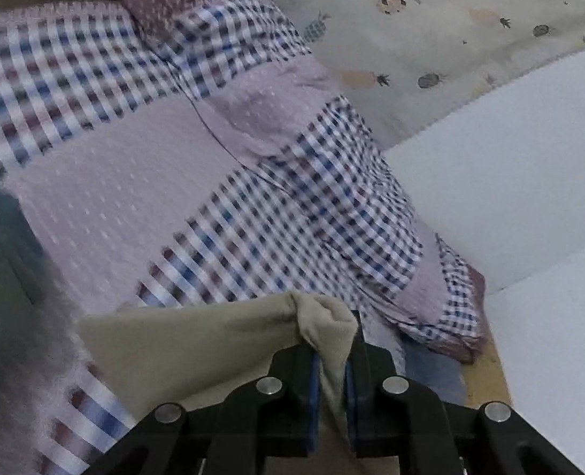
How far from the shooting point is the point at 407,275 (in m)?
1.099

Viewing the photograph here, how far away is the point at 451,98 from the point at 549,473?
141.5 centimetres

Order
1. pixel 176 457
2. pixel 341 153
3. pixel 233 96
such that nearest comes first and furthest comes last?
pixel 176 457, pixel 233 96, pixel 341 153

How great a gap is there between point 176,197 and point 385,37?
1.015m

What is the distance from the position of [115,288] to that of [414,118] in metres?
1.251

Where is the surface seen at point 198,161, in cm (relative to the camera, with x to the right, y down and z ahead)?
(-20.4, -16.2, 67.9)

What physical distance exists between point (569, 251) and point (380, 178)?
4.525ft

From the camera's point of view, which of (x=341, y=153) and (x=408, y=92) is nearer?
(x=341, y=153)

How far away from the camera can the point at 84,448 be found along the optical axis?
24.6 centimetres

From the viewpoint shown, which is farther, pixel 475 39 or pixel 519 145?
pixel 519 145

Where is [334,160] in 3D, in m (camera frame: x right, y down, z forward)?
(0.115, -0.215, 0.900)

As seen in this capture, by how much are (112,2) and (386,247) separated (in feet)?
3.508

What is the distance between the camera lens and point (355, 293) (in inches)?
43.10

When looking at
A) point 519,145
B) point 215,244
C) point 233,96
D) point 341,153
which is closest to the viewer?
point 215,244

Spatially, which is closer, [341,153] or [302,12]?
[341,153]

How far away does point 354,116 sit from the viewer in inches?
40.34

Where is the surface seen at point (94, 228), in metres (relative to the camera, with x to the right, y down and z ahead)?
(-0.278, -0.012, 0.403)

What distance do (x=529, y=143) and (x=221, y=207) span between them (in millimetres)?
1373

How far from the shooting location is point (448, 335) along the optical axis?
48.20 inches

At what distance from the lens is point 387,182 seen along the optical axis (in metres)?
1.158

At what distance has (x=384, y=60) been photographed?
44.08 inches

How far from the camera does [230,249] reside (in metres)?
0.655

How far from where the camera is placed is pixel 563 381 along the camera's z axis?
1.023m
